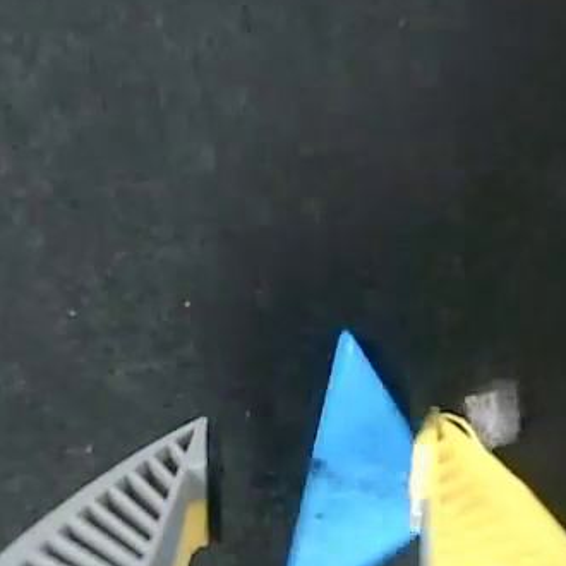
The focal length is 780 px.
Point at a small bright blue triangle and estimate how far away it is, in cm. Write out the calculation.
Pixel: (350, 469)
Edge pixels: (307, 475), (408, 498)
Apparent size = √((408 − 307)² + (498 − 475)²) = 104 px
Physical size ≈ 1.6 cm
Depth = focal length × physical size ÷ apparent size = 780 × 1.6 ÷ 104 = 12.0 cm
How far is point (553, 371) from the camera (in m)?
0.12
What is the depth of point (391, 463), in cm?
12.0
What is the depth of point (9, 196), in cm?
11.9
